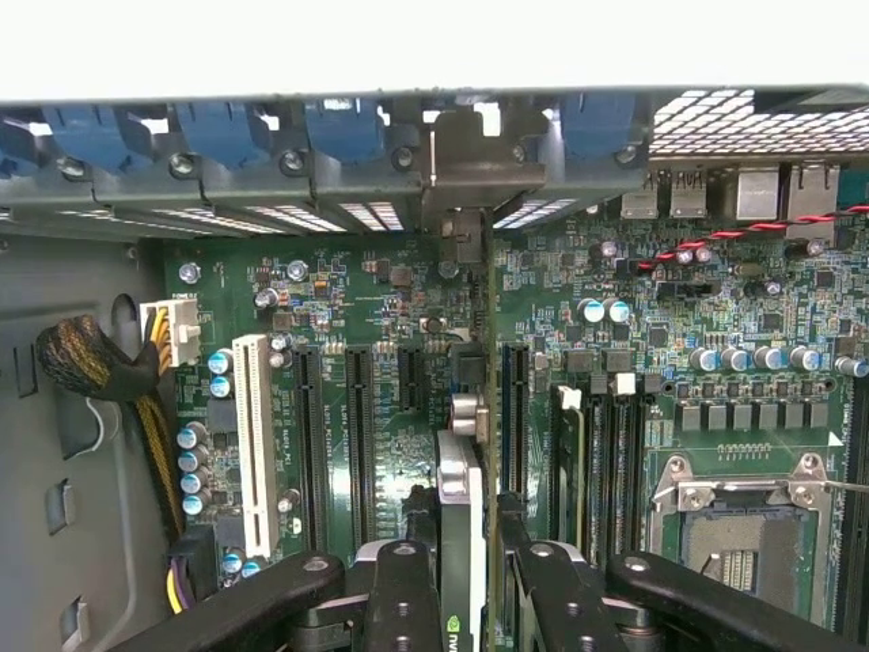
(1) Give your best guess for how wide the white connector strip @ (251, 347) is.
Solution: 1.3 cm
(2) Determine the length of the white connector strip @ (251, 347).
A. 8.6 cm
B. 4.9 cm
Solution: A
